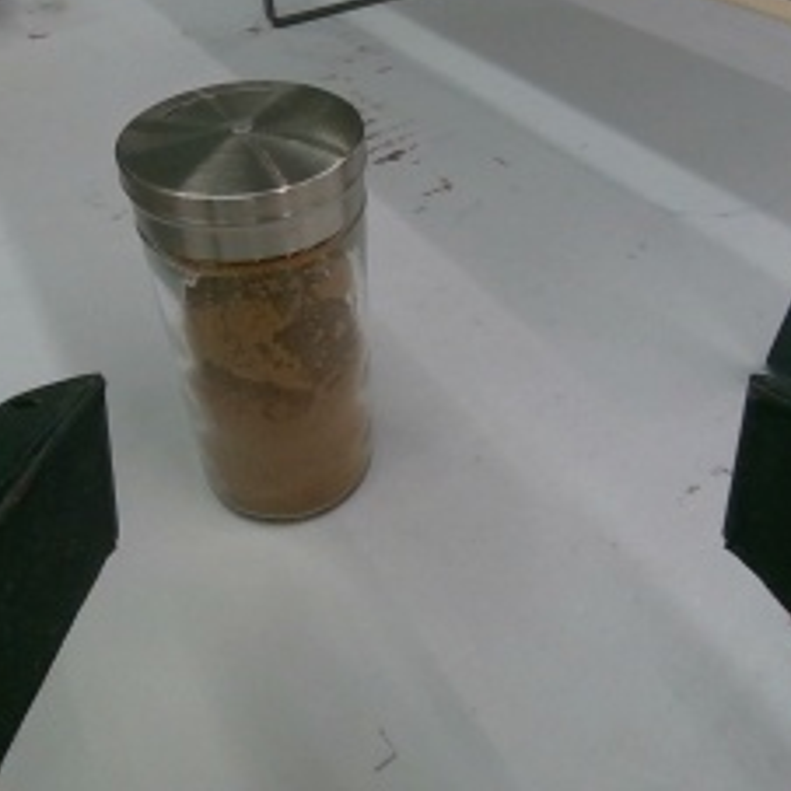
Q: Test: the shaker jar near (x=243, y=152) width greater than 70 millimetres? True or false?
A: false
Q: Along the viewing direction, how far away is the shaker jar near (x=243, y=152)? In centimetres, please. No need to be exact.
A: about 14 centimetres
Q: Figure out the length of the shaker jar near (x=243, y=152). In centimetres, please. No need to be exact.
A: about 10 centimetres
